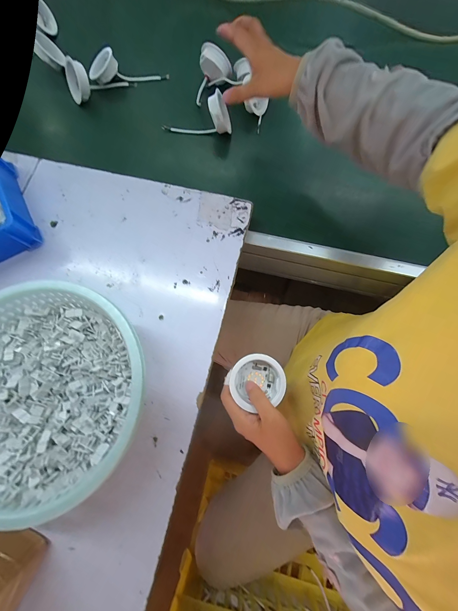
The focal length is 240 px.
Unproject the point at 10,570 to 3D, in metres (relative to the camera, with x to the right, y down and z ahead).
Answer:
(-0.230, 0.279, 0.255)

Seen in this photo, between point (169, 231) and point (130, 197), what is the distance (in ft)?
0.33

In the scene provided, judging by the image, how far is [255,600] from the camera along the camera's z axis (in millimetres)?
524

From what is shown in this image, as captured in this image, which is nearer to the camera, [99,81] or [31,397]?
[31,397]

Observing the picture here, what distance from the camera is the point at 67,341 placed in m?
0.31

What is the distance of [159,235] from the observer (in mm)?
404

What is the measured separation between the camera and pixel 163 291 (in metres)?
0.38

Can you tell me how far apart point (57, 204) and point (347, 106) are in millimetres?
475

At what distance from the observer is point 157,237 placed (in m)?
0.40

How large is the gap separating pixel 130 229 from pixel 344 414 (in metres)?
0.40

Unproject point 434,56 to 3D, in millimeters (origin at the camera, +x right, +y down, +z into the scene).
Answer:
(516, -626, 609)

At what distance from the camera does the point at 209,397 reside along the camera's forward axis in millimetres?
1076

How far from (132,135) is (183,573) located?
1.03m

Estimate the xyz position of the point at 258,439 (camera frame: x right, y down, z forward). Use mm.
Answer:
(36, 163, 293)

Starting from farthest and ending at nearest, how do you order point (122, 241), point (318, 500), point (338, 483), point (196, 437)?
1. point (196, 437)
2. point (122, 241)
3. point (318, 500)
4. point (338, 483)

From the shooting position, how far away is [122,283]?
38.4 centimetres

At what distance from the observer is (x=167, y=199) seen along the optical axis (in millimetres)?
423

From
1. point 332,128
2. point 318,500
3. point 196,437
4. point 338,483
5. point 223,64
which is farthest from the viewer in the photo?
point 196,437

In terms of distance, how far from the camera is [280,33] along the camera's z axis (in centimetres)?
61.9

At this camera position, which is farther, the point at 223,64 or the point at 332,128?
the point at 223,64

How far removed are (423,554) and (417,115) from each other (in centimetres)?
40.3

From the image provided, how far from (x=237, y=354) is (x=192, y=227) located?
30.3 centimetres

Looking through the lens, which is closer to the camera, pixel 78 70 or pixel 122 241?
pixel 122 241
